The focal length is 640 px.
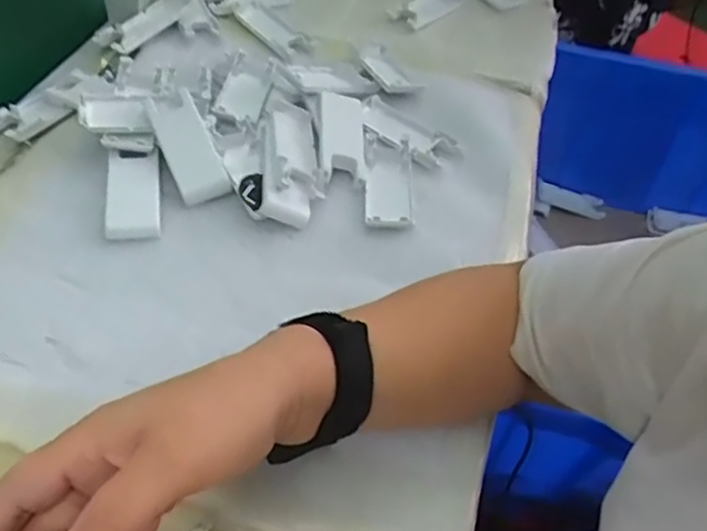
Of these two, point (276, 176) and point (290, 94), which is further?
point (290, 94)

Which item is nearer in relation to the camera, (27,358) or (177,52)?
(27,358)

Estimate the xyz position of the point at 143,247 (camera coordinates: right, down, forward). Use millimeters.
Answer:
(-151, -13, 464)

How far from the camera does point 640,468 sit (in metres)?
0.286

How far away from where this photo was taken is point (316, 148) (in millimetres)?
529

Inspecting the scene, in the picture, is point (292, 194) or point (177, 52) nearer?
point (292, 194)

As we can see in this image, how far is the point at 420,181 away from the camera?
53.1 centimetres

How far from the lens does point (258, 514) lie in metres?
0.358

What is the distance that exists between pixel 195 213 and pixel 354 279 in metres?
0.131

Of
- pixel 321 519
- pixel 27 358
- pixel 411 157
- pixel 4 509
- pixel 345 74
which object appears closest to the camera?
pixel 4 509

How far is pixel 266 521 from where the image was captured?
356mm

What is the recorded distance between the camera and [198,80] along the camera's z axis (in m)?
0.562

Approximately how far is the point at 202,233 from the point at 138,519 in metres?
0.275

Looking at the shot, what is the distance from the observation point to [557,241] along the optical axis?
2.969 feet

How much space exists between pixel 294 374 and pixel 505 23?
547mm

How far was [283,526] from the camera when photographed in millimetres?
355

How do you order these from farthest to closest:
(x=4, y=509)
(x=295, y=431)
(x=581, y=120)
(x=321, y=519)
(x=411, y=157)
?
1. (x=581, y=120)
2. (x=411, y=157)
3. (x=321, y=519)
4. (x=295, y=431)
5. (x=4, y=509)

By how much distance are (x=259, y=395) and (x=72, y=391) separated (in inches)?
7.00

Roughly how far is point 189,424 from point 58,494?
0.061 m

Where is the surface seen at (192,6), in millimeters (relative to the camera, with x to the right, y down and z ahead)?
(-158, -253, 631)

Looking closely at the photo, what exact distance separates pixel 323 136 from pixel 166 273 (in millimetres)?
175

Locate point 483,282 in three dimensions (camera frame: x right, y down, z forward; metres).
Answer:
(0.077, 0.010, 0.383)

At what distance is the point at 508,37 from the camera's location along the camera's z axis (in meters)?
0.706
